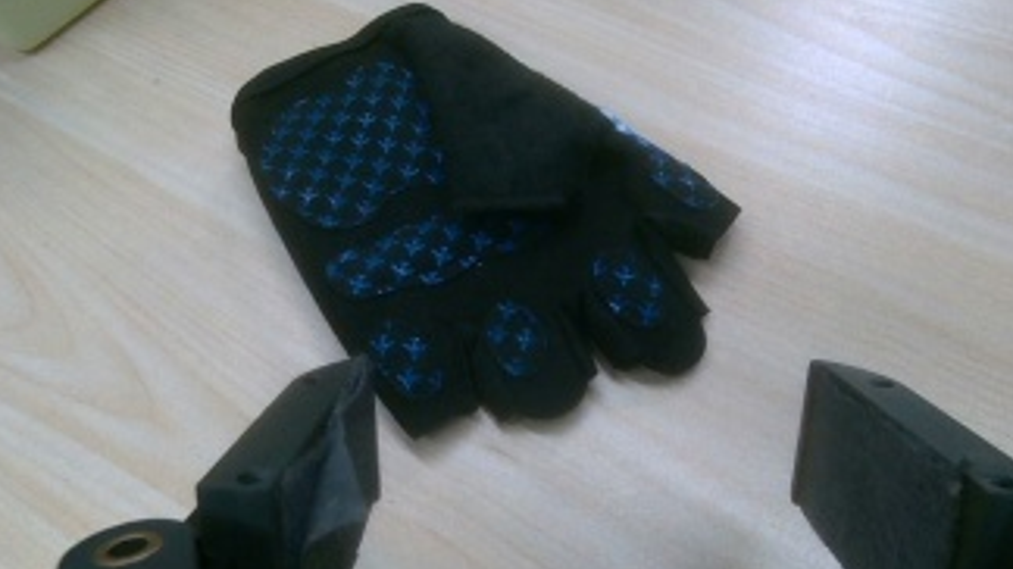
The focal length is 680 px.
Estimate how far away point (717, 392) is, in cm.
14.0
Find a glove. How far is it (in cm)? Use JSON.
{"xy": [486, 217], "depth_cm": 15.0}
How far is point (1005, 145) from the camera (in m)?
0.165
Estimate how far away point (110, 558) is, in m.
0.062
